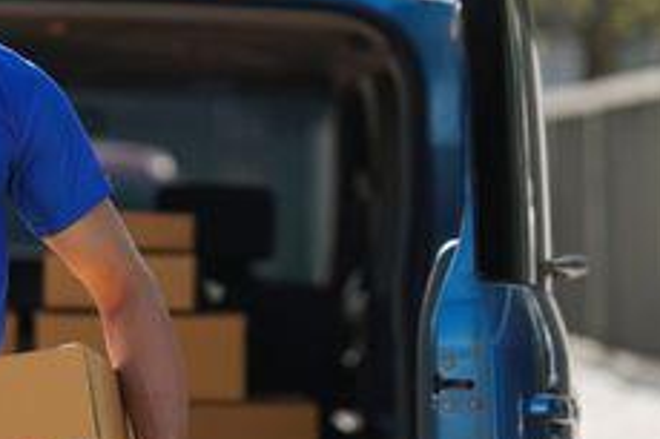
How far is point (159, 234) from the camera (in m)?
8.093
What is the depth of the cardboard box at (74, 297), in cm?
806.1
